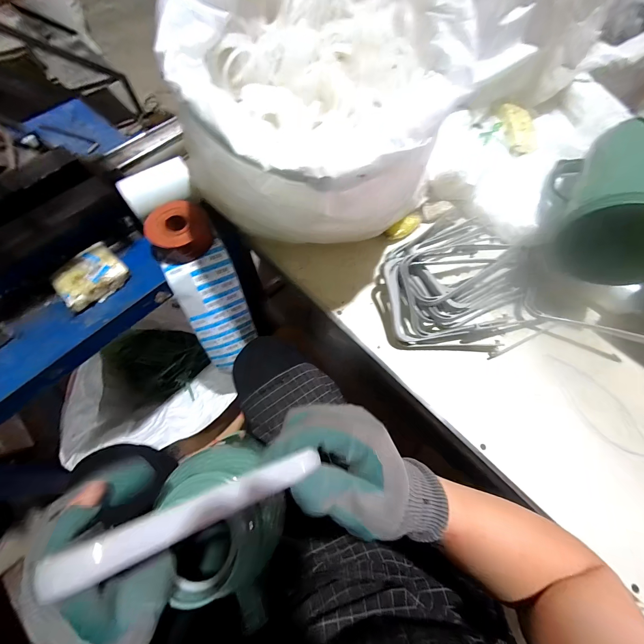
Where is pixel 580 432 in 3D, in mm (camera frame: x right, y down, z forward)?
(434, 186, 509)

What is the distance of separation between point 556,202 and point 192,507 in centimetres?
73.4

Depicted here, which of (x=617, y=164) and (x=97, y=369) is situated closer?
(x=617, y=164)

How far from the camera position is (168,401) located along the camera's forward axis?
85.1 centimetres

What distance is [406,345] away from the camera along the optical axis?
539mm

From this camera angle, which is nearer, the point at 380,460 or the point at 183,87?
the point at 380,460

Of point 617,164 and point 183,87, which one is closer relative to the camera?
point 183,87

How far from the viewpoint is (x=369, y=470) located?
0.20 meters

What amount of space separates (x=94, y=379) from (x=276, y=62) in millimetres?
773

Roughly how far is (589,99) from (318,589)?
1.17 meters

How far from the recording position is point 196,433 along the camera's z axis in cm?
73.4

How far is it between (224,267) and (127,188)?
19.6cm

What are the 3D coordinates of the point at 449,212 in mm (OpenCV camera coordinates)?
(272, -232, 644)

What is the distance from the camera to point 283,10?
405 millimetres

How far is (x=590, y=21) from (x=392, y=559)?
3.297 feet

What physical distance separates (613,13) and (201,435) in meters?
2.07

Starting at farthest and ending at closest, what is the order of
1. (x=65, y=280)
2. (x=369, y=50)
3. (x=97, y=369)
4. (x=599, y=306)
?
1. (x=97, y=369)
2. (x=599, y=306)
3. (x=65, y=280)
4. (x=369, y=50)

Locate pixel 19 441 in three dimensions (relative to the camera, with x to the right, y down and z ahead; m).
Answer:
(-0.977, 0.385, 0.981)

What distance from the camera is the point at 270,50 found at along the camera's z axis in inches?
16.02

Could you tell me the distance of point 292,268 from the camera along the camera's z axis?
1.986 ft

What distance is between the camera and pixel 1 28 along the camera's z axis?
1.20 meters

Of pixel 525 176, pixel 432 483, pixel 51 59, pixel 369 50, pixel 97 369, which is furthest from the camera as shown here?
pixel 51 59

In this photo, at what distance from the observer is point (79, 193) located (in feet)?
1.68
